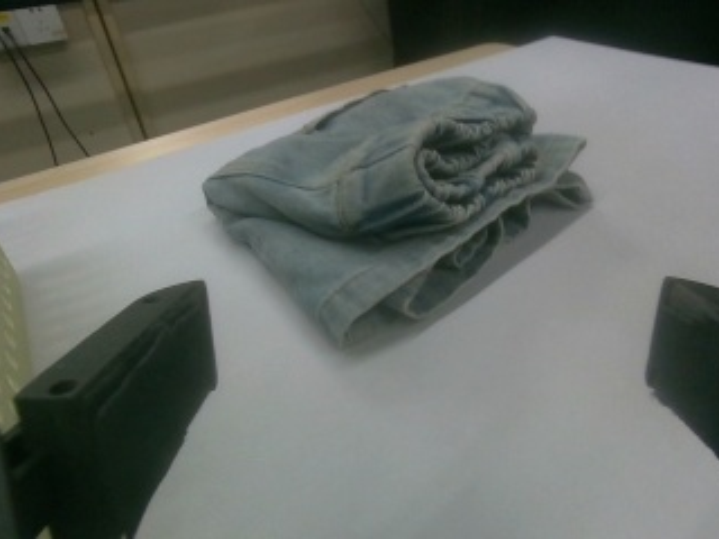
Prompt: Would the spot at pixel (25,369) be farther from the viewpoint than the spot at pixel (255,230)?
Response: no

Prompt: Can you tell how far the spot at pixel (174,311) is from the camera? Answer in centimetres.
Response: 8.3 centimetres or so.

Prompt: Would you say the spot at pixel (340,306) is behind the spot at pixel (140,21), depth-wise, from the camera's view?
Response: no

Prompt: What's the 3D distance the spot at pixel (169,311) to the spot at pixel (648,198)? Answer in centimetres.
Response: About 30.5 centimetres.

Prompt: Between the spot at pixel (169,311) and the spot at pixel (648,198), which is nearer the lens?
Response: The closer one is the spot at pixel (169,311).

